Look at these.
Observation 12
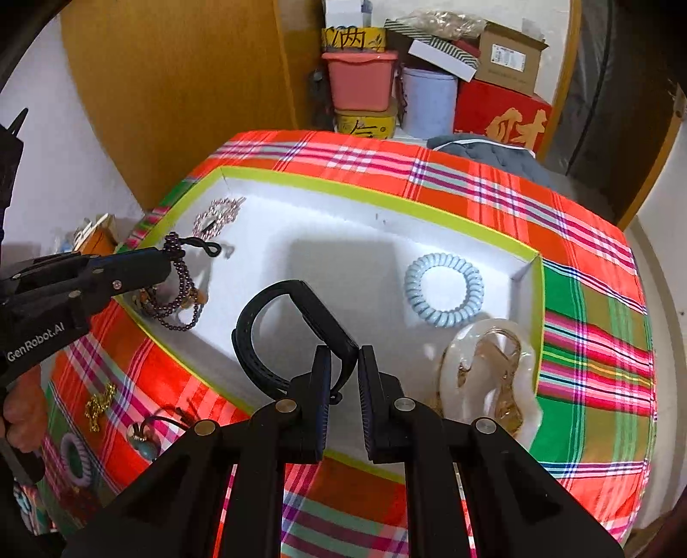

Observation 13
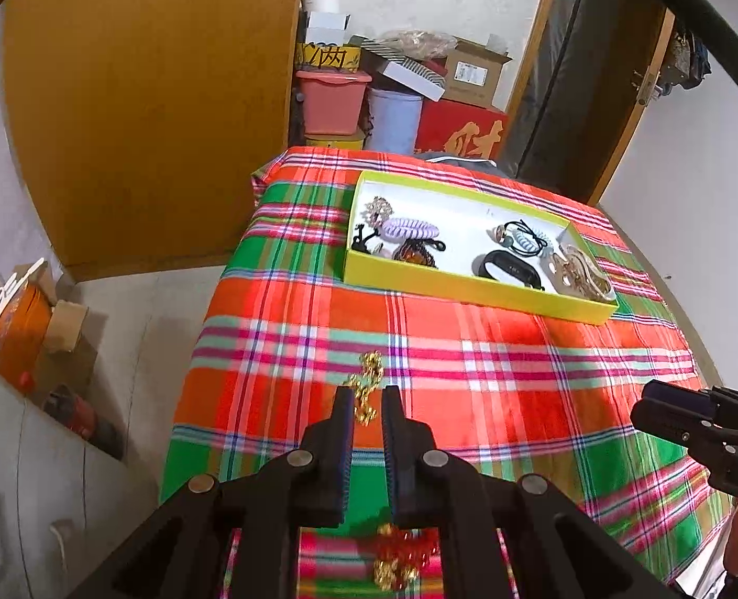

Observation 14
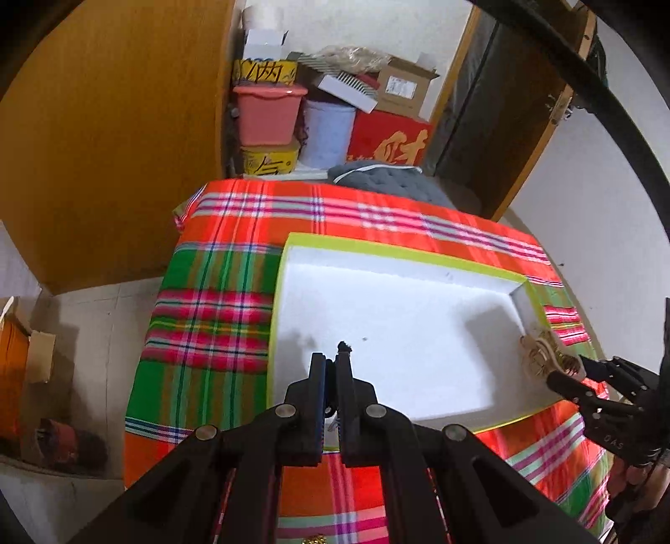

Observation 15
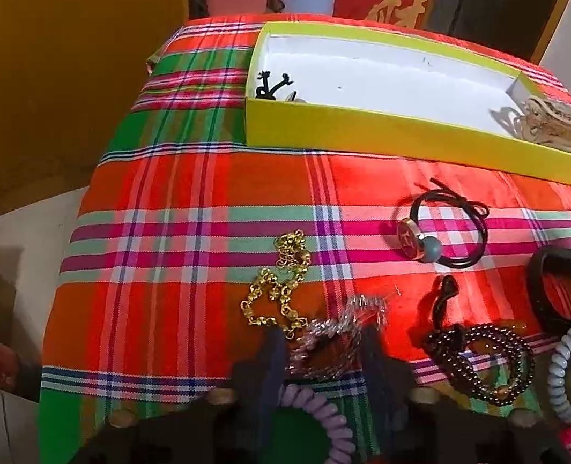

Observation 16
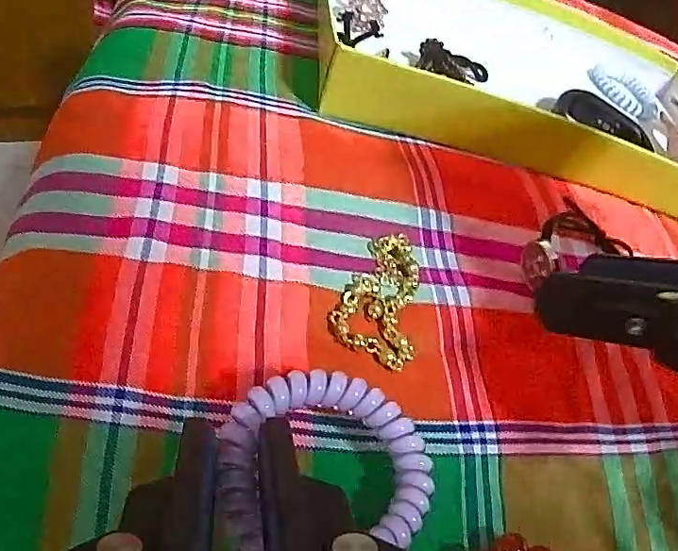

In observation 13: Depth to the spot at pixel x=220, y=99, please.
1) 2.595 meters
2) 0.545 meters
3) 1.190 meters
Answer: 2) 0.545 meters
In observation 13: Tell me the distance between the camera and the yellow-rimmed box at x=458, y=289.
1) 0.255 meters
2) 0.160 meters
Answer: 1) 0.255 meters
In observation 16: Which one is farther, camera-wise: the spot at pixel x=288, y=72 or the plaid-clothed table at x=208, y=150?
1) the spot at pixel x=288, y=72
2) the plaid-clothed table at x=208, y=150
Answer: 1) the spot at pixel x=288, y=72
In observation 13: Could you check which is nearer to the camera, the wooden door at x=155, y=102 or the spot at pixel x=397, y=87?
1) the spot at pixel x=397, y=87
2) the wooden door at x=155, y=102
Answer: 2) the wooden door at x=155, y=102
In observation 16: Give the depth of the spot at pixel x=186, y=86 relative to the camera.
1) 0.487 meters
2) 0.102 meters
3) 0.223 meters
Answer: 3) 0.223 meters
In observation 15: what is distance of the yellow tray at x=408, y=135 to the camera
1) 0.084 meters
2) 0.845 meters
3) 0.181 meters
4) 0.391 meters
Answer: 3) 0.181 meters
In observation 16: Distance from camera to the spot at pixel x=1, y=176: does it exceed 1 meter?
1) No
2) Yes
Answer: 1) No
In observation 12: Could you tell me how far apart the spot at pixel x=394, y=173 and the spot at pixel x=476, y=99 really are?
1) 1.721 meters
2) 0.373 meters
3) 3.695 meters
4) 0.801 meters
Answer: 4) 0.801 meters
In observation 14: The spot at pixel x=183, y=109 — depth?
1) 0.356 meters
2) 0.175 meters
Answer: 1) 0.356 meters
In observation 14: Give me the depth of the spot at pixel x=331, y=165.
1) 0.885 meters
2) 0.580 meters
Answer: 1) 0.885 meters
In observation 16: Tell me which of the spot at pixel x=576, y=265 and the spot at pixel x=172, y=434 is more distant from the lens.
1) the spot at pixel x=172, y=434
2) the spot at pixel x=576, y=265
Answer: 2) the spot at pixel x=576, y=265
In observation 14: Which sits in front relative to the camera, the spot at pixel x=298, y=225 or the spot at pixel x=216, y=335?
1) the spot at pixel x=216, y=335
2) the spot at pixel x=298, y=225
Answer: 1) the spot at pixel x=216, y=335
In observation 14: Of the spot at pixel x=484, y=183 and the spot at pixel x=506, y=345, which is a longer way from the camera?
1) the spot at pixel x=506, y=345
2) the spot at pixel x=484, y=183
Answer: 2) the spot at pixel x=484, y=183
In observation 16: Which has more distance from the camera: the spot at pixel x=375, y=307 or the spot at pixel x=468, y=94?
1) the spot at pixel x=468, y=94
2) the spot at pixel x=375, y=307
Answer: 1) the spot at pixel x=468, y=94
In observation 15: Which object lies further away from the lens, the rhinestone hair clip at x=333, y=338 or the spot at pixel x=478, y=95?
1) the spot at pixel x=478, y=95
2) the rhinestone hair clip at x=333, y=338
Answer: 1) the spot at pixel x=478, y=95
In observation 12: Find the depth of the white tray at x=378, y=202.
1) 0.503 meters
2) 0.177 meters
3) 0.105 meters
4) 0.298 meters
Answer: 2) 0.177 meters
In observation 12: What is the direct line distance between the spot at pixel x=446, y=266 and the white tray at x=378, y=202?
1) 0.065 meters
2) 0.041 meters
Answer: 1) 0.065 meters
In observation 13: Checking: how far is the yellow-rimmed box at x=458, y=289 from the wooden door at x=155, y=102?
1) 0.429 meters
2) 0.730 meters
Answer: 2) 0.730 meters
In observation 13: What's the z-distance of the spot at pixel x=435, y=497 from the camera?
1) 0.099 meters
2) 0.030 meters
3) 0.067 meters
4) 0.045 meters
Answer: 3) 0.067 meters
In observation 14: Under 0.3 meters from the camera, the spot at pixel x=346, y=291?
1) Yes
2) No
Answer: 1) Yes
